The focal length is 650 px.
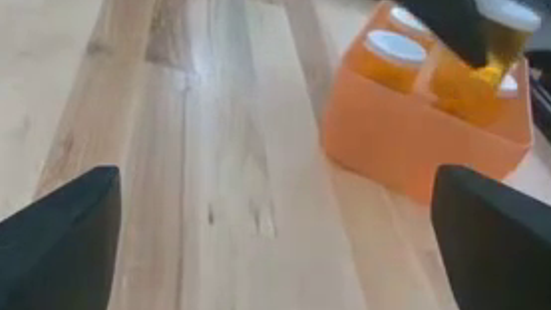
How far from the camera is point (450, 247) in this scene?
104mm

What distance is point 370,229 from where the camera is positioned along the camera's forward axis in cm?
40.0

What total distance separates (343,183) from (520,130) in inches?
5.19

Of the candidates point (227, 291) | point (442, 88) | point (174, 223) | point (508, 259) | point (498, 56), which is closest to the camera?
point (508, 259)

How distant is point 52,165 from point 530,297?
1.002 feet

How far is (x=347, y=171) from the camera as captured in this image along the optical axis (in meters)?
0.443

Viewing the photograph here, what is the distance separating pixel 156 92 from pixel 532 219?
1.244 feet

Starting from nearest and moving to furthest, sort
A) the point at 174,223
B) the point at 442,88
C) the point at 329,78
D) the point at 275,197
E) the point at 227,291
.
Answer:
1. the point at 227,291
2. the point at 174,223
3. the point at 275,197
4. the point at 442,88
5. the point at 329,78

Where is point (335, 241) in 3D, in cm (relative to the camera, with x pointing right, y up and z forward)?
(3.3, -4.8, 38.1)

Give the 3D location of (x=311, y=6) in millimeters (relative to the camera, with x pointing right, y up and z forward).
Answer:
(37, 158, 681)

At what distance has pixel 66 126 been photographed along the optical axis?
37.9 centimetres

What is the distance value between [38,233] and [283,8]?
595 millimetres

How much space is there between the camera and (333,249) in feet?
1.230

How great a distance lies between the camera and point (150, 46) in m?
0.494

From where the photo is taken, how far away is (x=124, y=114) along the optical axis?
0.411 meters

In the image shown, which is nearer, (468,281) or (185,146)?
(468,281)

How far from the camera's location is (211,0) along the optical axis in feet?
2.001

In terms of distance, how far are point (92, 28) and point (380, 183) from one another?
246 mm

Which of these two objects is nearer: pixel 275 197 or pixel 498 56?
pixel 275 197

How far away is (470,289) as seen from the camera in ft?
0.324

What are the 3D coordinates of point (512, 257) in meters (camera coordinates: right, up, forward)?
(0.030, -0.013, 0.087)

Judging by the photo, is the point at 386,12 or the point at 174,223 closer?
the point at 174,223

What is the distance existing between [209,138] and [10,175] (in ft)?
0.436
